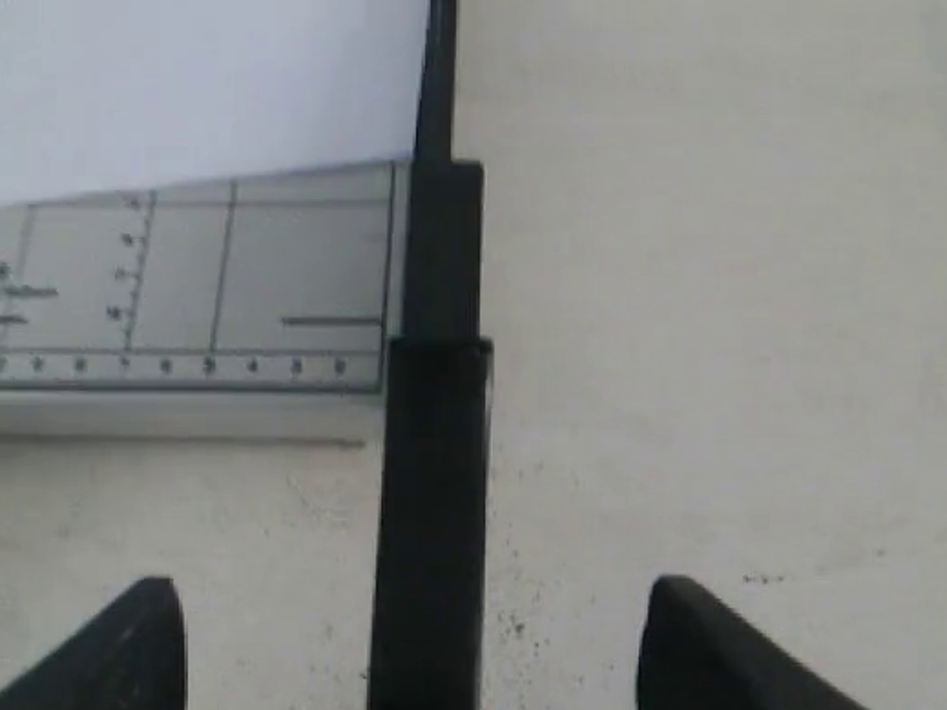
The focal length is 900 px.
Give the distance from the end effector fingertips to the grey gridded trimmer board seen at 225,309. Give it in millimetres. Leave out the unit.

114

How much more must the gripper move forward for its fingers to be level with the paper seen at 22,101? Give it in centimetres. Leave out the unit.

15.0

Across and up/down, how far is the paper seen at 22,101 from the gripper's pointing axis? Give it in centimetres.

10.2 left / 6.2 up

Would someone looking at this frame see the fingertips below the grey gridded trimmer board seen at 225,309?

yes

